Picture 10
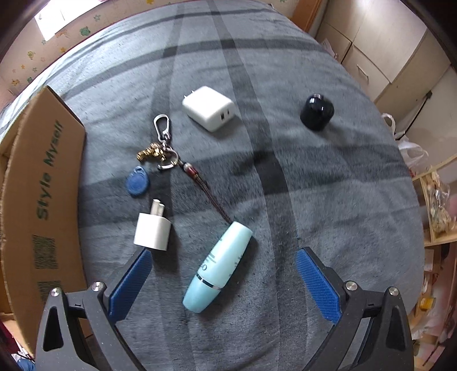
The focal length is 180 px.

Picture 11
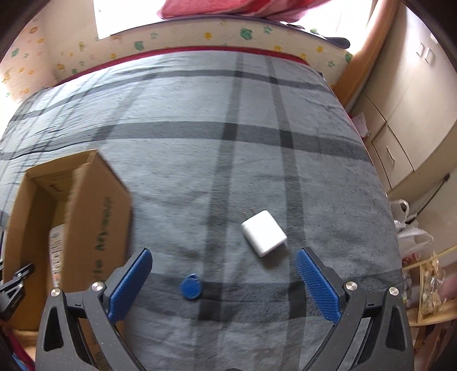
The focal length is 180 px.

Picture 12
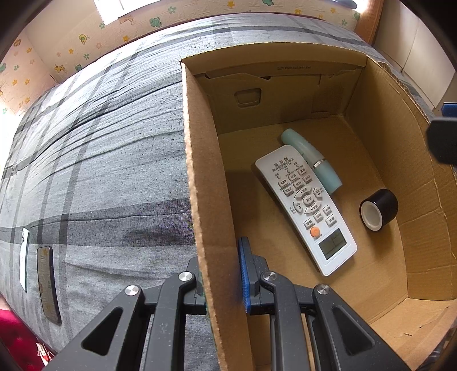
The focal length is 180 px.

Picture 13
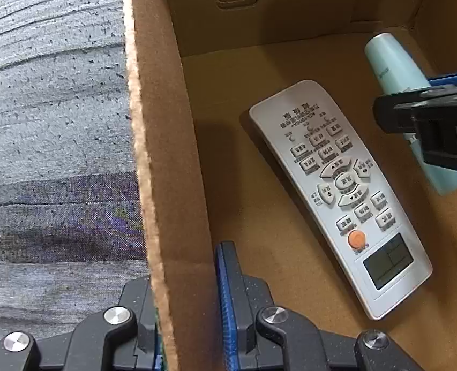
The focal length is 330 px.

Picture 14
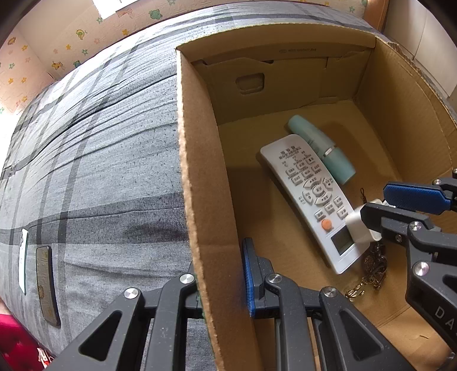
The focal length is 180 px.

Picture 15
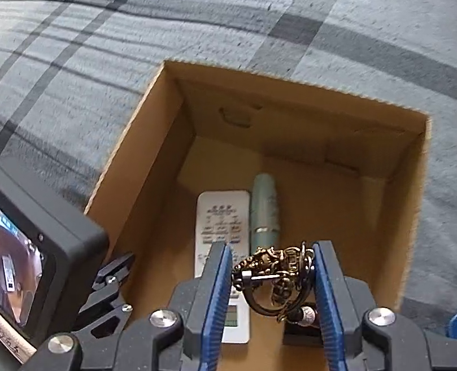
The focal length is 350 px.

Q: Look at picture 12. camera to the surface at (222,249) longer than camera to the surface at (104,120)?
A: No.
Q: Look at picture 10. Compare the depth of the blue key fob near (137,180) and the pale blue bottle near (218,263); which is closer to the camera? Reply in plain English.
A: The pale blue bottle is in front.
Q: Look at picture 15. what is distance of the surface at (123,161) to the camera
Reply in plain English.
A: 0.258 metres from the camera.
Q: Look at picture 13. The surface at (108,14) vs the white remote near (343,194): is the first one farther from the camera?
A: Yes.
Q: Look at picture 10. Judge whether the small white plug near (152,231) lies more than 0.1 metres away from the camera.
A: Yes.
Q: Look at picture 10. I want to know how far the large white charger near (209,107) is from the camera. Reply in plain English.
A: I'd estimate 0.175 metres.
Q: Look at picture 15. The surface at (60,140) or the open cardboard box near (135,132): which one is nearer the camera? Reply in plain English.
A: The closer one is the open cardboard box near (135,132).
